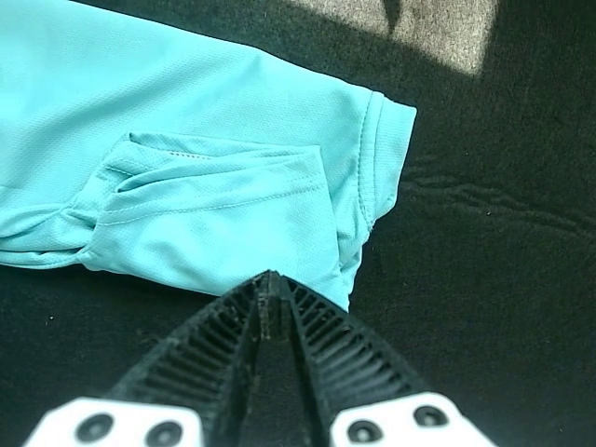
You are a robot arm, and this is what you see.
Operator: what's the real distance the point at <332, 394> to the point at <344, 411>
Give it in metres. Tell me briefly.
Robot: Roughly 0.005 m.
Operator: Does the gap between the lens and the shirt located at <187, 140> exceed 0.4 m?
Robot: no
Operator: Which is nearer to the camera, would you say: the point at <344, 411> or the point at <484, 59>? Tell me briefly.
Robot: Should be the point at <344, 411>.
Operator: Along the viewing direction, how far away is the point at <501, 277> (metres)? Tell me briefly.
Robot: Estimated at 0.268 m.
Operator: Depth to the point at <526, 118>, please. Give it in metres. Answer in a sentence.
Robot: The point at <526, 118> sits about 0.268 m away.
Operator: What is the depth value of the point at <98, 158> (metres)? Tell me briefly.
Robot: Close to 0.224 m.
Operator: depth of the point at <576, 345>
Give it in metres. Tell me briefly.
Robot: About 0.278 m.
Operator: Give me the range from the camera to the point at <332, 394>. Give it in metres. Tell me briefly.
Robot: About 0.085 m.
